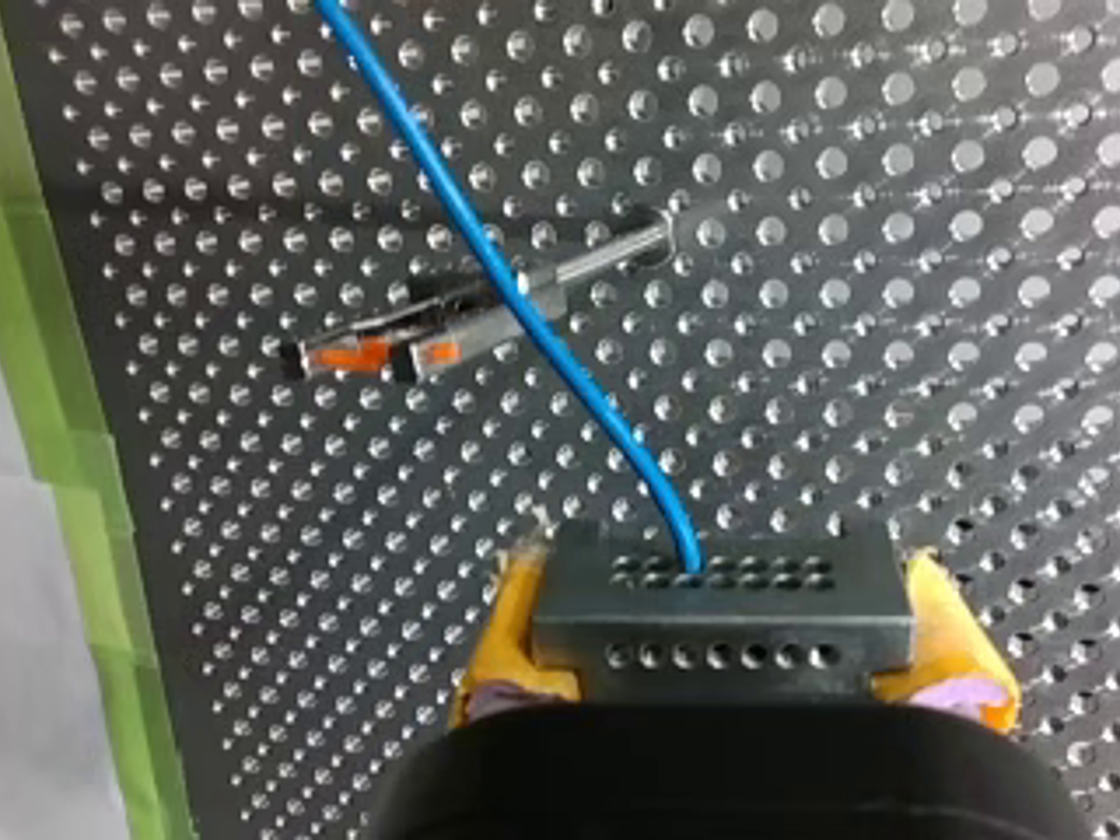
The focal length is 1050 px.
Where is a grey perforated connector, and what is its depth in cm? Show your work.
Location: (722, 593)
Edge pixels: (533, 613), (907, 609)
Apparent span = sqrt((907 - 533)**2 + (613 - 609)**2) = 374 px
Real span ~ 4.0 cm
Distance from the camera = focal length * real span / apparent span = 1050 * 4.0 / 374 = 11.2 cm
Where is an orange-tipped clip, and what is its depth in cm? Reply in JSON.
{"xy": [379, 355], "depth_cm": 20.2}
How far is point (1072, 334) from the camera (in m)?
0.317
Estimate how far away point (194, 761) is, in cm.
50.3
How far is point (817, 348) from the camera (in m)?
0.342
